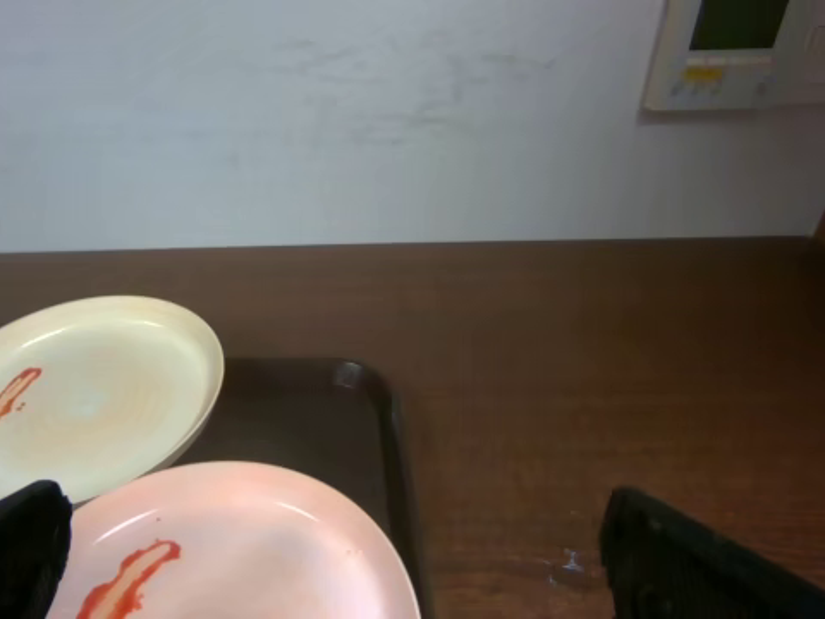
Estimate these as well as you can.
### Is advancing the gripper 10 centimetres enough to take its fingertips past the black tray located at (305, 418)?
No

### Given the location of the white plate located at (71, 403), what camera-frame translation (left/right, up/down, forward/back) would bring the black tray located at (305, 418) to it? (Unit: centimeters) Positive means left and up and forward.
[+15.5, +1.0, -0.3]

